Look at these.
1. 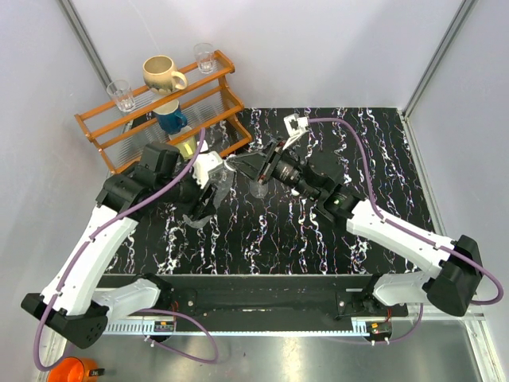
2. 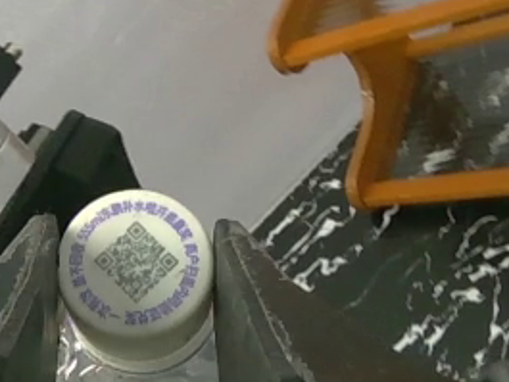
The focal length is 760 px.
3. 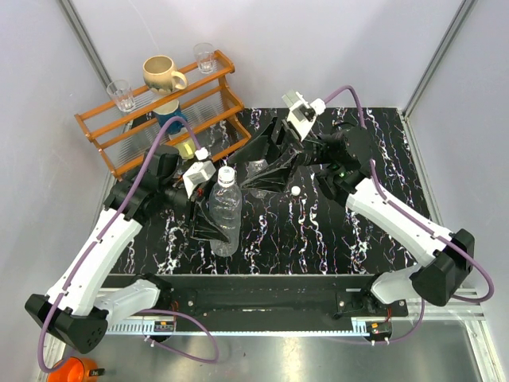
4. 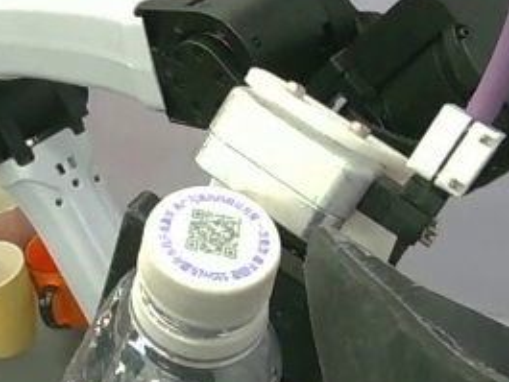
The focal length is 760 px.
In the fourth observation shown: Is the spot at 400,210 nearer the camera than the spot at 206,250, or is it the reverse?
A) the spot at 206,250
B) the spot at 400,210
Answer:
A) the spot at 206,250
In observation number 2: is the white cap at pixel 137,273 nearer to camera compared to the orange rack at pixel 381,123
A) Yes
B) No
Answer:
A) Yes
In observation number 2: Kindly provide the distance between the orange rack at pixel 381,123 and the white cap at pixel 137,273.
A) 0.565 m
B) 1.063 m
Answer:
A) 0.565 m
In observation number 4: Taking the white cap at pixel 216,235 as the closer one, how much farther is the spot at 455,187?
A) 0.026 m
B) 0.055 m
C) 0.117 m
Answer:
A) 0.026 m
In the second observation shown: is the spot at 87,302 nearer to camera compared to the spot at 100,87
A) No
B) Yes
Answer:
B) Yes
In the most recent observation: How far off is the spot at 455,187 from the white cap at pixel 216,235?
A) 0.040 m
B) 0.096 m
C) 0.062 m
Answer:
C) 0.062 m
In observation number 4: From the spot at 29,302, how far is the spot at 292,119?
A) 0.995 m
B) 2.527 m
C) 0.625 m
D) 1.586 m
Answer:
C) 0.625 m
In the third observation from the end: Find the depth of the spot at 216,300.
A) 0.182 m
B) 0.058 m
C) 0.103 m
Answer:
C) 0.103 m
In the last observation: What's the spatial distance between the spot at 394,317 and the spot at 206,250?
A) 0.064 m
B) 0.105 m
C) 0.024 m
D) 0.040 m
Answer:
A) 0.064 m
